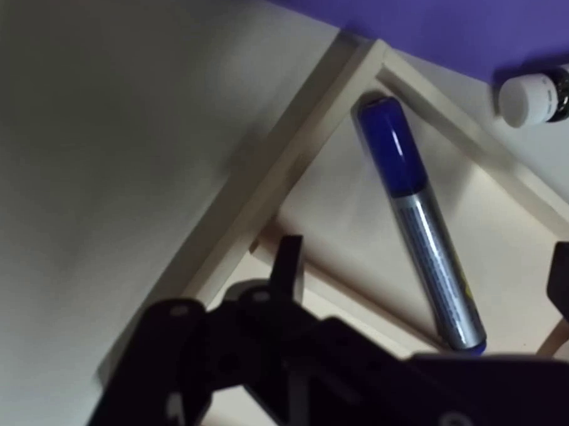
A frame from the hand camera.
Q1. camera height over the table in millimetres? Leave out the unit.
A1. 188

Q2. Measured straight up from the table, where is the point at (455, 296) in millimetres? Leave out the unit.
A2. 17

